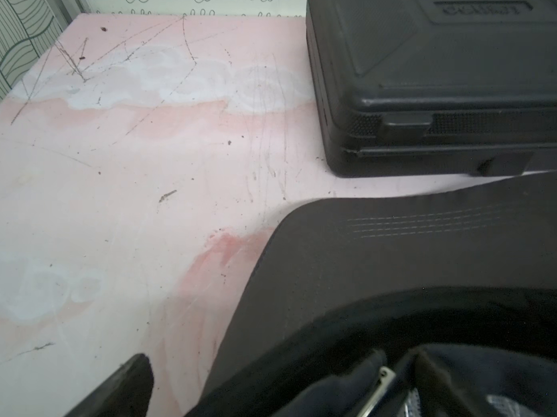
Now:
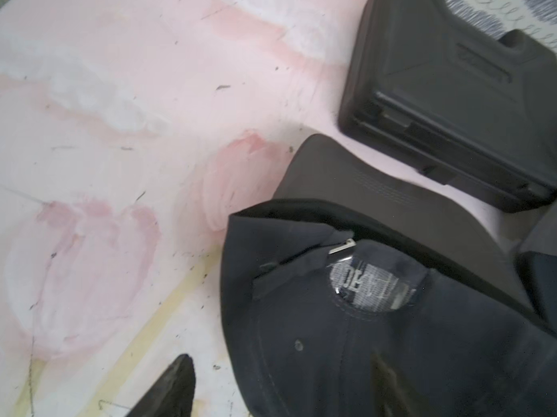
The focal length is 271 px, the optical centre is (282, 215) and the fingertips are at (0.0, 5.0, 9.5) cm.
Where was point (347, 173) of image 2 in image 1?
[368, 230]
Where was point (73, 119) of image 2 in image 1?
out of view
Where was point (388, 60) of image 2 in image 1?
[357, 58]
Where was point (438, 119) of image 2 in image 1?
[468, 92]
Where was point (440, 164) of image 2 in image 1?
[501, 150]
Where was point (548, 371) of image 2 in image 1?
out of view
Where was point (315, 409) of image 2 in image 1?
out of view
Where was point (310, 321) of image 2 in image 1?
out of view
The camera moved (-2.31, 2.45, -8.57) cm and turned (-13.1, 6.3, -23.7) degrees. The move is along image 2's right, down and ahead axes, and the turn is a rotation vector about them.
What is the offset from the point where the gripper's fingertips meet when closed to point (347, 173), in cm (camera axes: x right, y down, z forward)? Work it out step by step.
Same point in image 1: (368, 230)
Lens distortion: small, but non-square pixels can throw off triangulation
Estimated depth ≈ 24.9 cm
Right of the camera ≈ 6.0 cm
Down from the camera ≈ -3.6 cm
From the fingertips = (right, down, depth) - fingertips = (6.0, -3.6, 24.9) - (0.0, 5.0, 9.5) = (6.0, -8.6, 15.4) cm
Is that point where the fingertips would close? no
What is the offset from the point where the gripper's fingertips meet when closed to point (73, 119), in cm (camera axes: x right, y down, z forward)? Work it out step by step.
Same point in image 1: out of view, so can't triangulate
Estimated depth ≈ 20.9 cm
Right of the camera ≈ -16.2 cm
Down from the camera ≈ -7.0 cm
From the fingertips = (right, down, depth) - fingertips = (-16.2, -7.0, 20.9) - (0.0, 5.0, 9.5) = (-16.2, -12.0, 11.4) cm
Is that point where the fingertips would close? no
